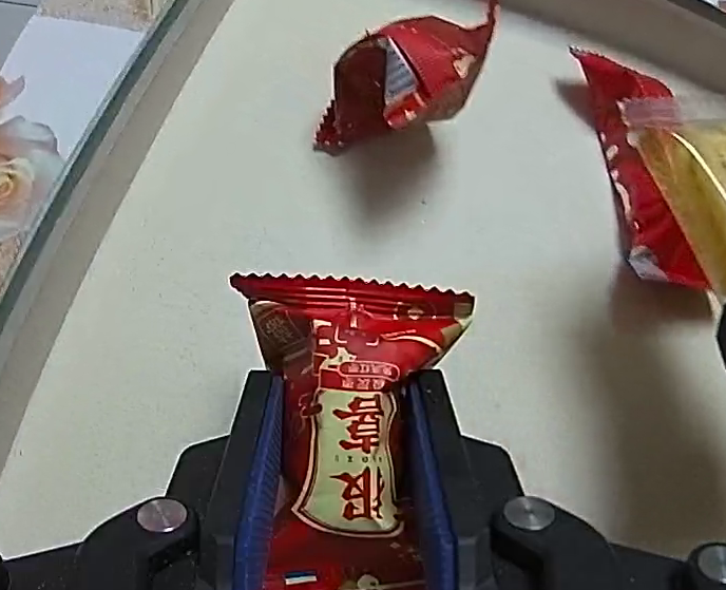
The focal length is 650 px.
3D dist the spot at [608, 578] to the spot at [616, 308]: 12.0 cm
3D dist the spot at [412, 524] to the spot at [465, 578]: 3.3 cm
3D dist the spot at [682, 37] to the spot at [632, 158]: 7.3 cm
